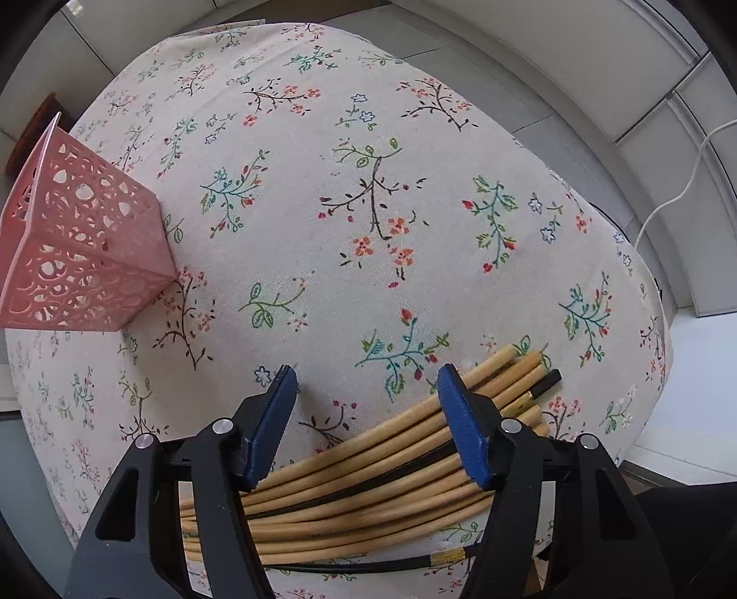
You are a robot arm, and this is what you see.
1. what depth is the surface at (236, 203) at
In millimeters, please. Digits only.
139
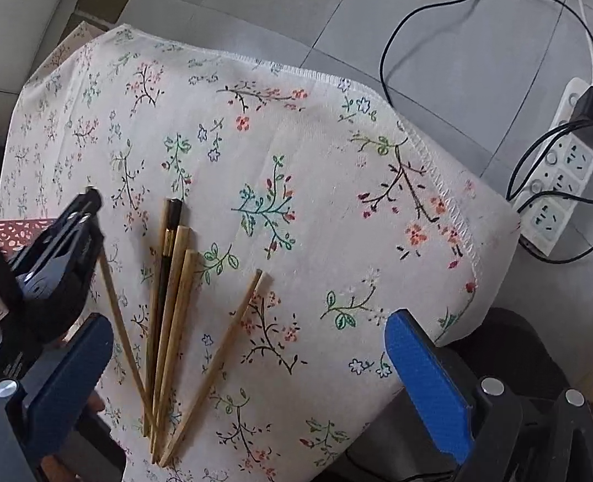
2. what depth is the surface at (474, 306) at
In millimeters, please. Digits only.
160
